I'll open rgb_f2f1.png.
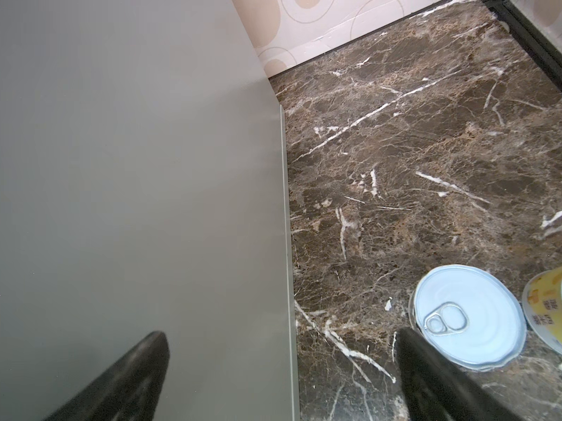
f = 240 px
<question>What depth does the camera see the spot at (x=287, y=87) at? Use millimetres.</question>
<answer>485 millimetres.</answer>
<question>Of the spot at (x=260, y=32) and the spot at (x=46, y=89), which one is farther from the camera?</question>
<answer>The spot at (x=260, y=32).</answer>
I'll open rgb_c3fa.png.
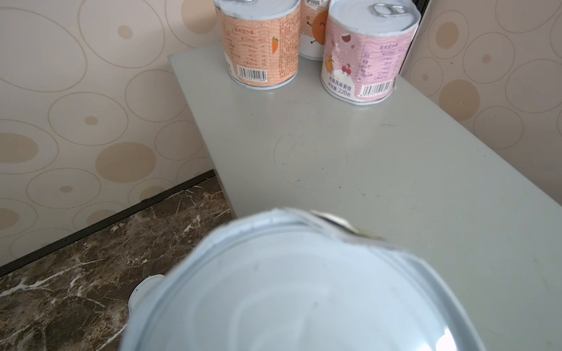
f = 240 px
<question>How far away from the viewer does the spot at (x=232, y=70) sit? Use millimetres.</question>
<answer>234 millimetres.</answer>
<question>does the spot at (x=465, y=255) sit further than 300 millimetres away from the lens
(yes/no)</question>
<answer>No.</answer>
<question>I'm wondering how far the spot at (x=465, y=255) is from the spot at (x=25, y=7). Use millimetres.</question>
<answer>507 millimetres.</answer>
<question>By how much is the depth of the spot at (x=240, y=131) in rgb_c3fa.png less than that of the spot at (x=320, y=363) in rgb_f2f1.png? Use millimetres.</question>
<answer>70 millimetres.</answer>
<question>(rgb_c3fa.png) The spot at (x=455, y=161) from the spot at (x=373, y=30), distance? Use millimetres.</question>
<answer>117 millimetres.</answer>
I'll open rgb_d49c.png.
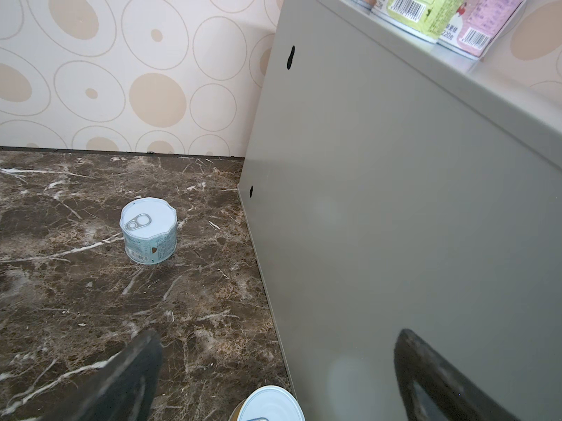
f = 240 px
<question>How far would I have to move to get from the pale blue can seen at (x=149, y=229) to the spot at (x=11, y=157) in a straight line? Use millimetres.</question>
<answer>310 millimetres.</answer>
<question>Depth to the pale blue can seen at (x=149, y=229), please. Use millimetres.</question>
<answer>330 millimetres.</answer>
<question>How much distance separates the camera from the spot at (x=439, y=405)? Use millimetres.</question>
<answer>70 millimetres.</answer>
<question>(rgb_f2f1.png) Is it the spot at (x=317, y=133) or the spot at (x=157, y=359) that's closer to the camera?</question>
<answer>The spot at (x=157, y=359).</answer>
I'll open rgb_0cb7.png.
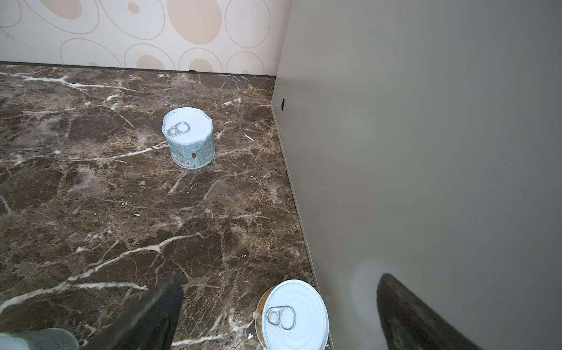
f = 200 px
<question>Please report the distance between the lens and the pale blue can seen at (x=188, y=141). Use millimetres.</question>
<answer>298 millimetres.</answer>
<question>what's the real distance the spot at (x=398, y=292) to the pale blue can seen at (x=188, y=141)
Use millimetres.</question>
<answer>301 millimetres.</answer>
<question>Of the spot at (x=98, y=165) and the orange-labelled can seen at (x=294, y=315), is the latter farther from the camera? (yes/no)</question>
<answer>No.</answer>
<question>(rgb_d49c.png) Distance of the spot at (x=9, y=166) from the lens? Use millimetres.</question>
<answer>390 millimetres.</answer>
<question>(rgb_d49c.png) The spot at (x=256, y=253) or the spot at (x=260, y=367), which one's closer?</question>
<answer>The spot at (x=260, y=367).</answer>
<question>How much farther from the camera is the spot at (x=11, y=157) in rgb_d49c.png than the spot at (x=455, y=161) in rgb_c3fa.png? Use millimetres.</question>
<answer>218 millimetres.</answer>
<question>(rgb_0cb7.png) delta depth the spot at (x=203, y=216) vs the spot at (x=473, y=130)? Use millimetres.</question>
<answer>206 millimetres.</answer>
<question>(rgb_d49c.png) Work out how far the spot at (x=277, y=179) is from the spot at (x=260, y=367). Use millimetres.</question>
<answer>244 millimetres.</answer>
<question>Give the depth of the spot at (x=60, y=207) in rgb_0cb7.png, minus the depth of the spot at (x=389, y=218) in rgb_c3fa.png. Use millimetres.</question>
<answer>113 millimetres.</answer>
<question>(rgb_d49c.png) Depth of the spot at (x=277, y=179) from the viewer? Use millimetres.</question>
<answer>341 millimetres.</answer>
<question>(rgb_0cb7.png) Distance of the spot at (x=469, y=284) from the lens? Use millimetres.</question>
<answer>107 millimetres.</answer>
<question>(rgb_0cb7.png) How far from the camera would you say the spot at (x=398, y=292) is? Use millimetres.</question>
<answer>79 millimetres.</answer>
